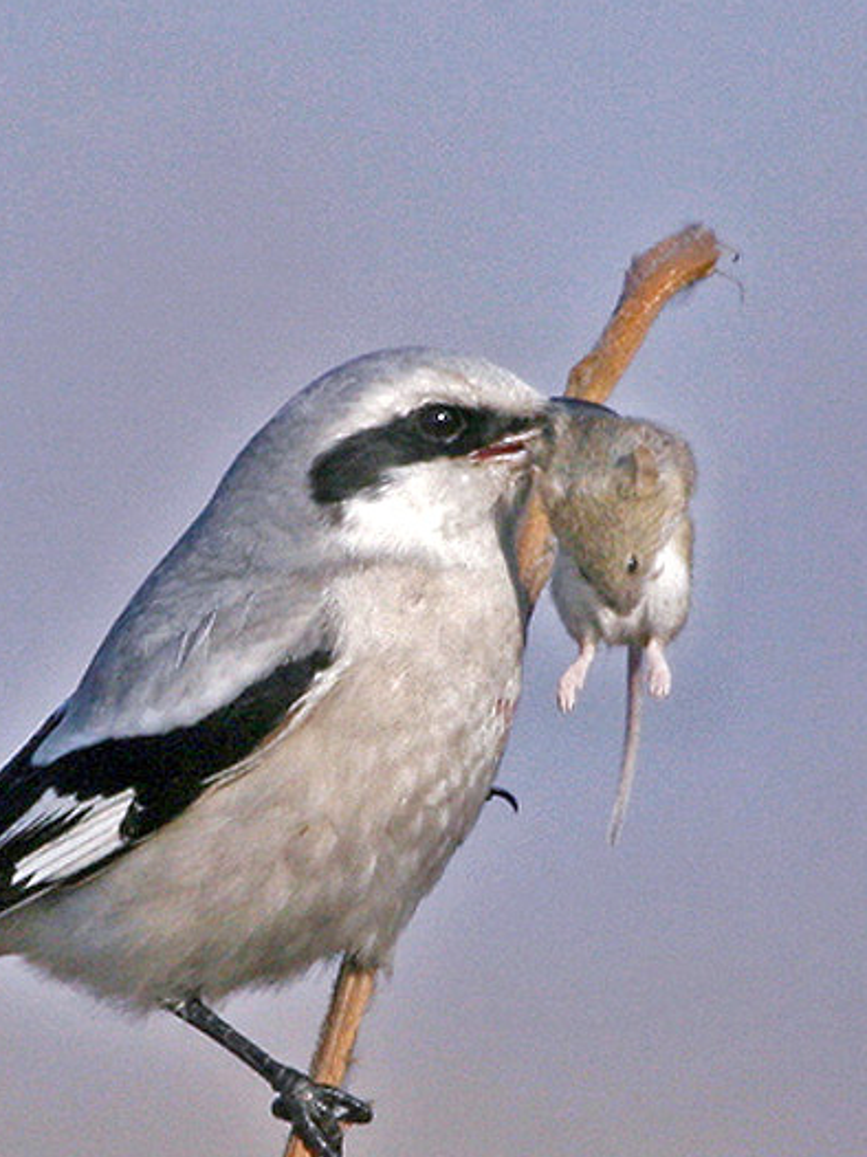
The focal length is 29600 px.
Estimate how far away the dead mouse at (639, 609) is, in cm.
528.5
